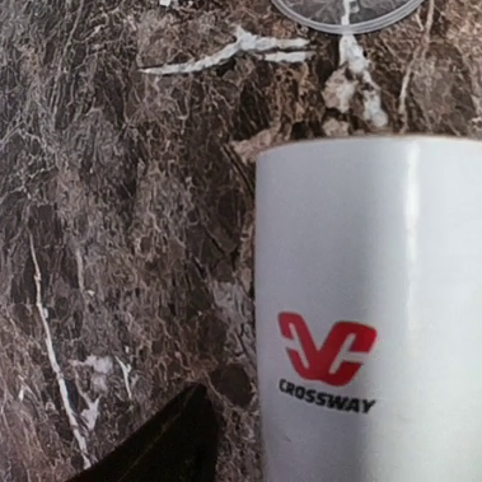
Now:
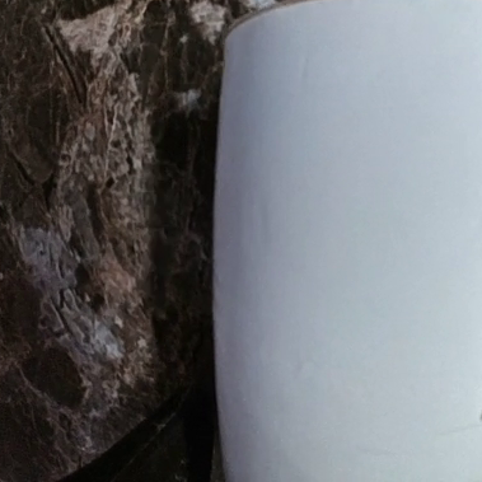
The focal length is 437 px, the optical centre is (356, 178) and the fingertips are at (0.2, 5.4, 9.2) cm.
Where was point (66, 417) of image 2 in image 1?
[237, 414]
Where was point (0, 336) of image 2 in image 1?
[196, 354]
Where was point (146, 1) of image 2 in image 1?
[291, 124]
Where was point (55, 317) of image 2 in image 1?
[236, 342]
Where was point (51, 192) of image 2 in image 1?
[236, 259]
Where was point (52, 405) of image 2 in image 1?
[228, 404]
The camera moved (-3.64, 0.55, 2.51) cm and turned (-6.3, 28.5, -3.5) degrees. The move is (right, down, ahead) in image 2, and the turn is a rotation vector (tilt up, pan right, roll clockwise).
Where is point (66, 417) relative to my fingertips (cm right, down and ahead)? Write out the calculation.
Same point in image 1: (237, 414)
Lens distortion: too large to triangulate
Depth by eye: about 8.3 cm
Right of the camera: about -7.5 cm
Down from the camera: about 6.2 cm
Offset = (right, down, depth) - fingertips = (-7.5, 6.2, 8.3) - (0.2, 5.4, 9.2) = (-7.7, 0.8, -0.9) cm
Between the fingers? no
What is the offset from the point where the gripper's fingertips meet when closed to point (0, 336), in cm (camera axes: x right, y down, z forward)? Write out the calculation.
Same point in image 1: (196, 354)
Lens distortion: too large to triangulate
Depth by eye: about 7.8 cm
Right of the camera: about -8.9 cm
Down from the camera: about 3.9 cm
Offset = (right, down, depth) - fingertips = (-8.9, 3.9, 7.8) - (0.2, 5.4, 9.2) = (-9.1, -1.5, -1.4) cm
Between the fingers? no
